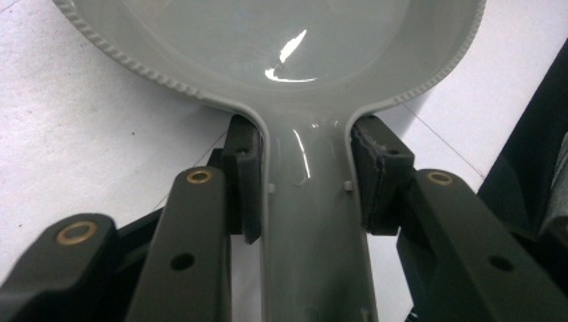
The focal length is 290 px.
What's the length of the vector from the surface at (259, 175) to the surface at (441, 22)?
[a] 10 centimeters
[b] 44 centimeters
[c] 21 centimeters
Answer: a
If you measured straight from the surface at (224, 200) to the surface at (12, 165) with a ruler, what would you get?
[a] 33 centimeters
[b] 9 centimeters
[c] 13 centimeters
[d] 21 centimeters
Answer: b
the camera and the surface at (12, 165) less than 20 centimeters apart?
[a] No
[b] Yes
Answer: b
How far back from the lens is the surface at (259, 175)?
[a] 6 centimeters
[b] 8 centimeters
Answer: b
Is the surface at (499, 112) in front of the surface at (117, 255), as seen from the camera?
[a] No
[b] Yes
Answer: a
Let me know whether the surface at (224, 200) is farther from the camera than 10 centimeters.
[a] No
[b] Yes
Answer: a
Along the viewing direction, how far away is the surface at (441, 22)?
[a] 12 centimeters
[b] 7 centimeters
Answer: a
Tell me the distance from the viewpoint to the surface at (95, 293).
[a] 5 centimeters
[b] 1 centimeter
[c] 10 centimeters
[d] 3 centimeters
Answer: a
